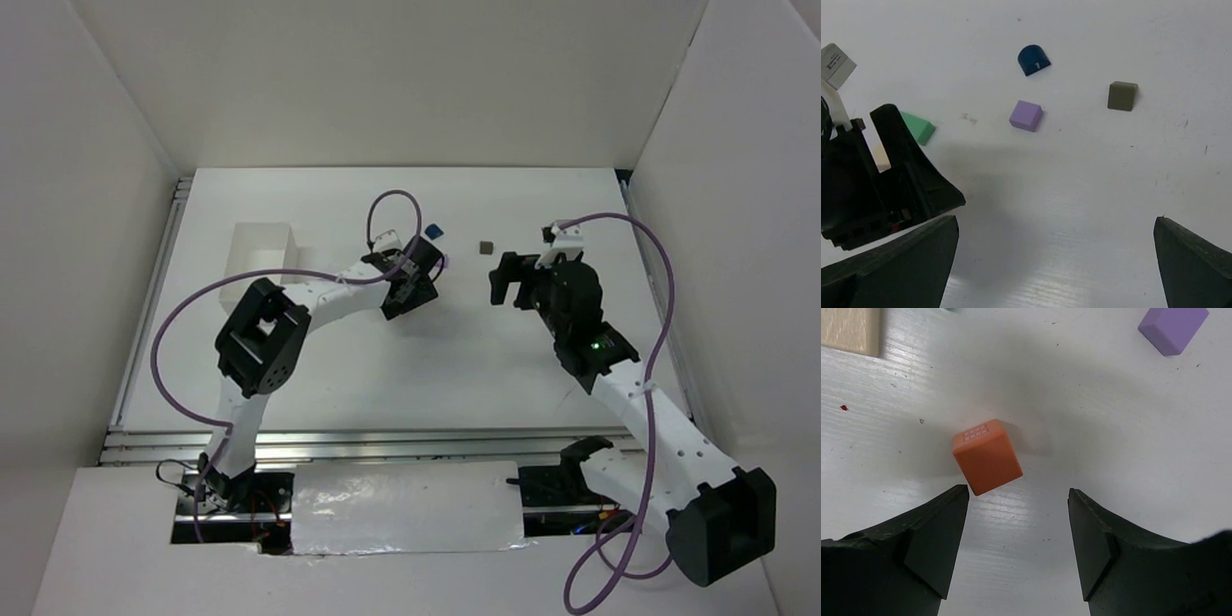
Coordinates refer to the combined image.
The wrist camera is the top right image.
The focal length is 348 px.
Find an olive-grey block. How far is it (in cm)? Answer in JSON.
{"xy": [1122, 95], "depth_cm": 39.9}
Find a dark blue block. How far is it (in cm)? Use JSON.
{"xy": [1034, 59], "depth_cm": 43.8}
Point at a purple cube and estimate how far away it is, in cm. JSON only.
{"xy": [1026, 115], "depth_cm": 40.7}
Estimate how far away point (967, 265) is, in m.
0.365
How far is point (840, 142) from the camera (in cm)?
25.6
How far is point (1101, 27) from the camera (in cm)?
45.8
